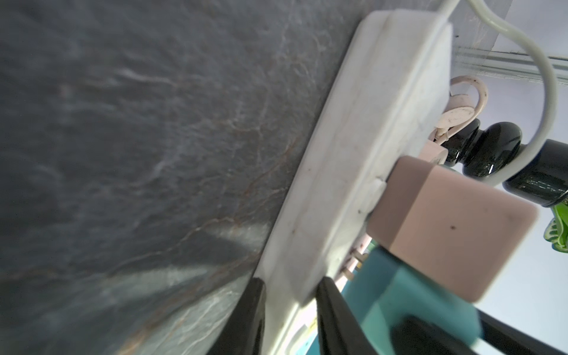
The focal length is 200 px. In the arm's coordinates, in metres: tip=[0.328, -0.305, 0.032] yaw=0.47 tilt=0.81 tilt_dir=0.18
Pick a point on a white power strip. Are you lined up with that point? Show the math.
White power strip: at (387, 99)
Where the gripper would land if it went straight down: (286, 287)
Offset right in the image ≈ 0.041 m
Offset up in the image ≈ 0.076 m
Image right, in the arm's axes = (cos(yaw), sin(yaw)) = (cos(0.47), sin(0.47)) = (0.892, 0.453)
Image up, in the arm's axes = (-sin(yaw), cos(yaw)) = (-0.453, 0.892)
Move = offset right * image right + offset up * image up = 0.041 * (0.892, 0.453) + 0.076 * (-0.453, 0.892) = (0.002, 0.086) m
Target = tip + move = (0.328, -0.305) + (0.002, 0.086) = (0.330, -0.219) m
Distance to move = sqrt(0.002^2 + 0.086^2) = 0.086 m
Lined up (within 0.02 m)? 0.086 >= 0.02, so no
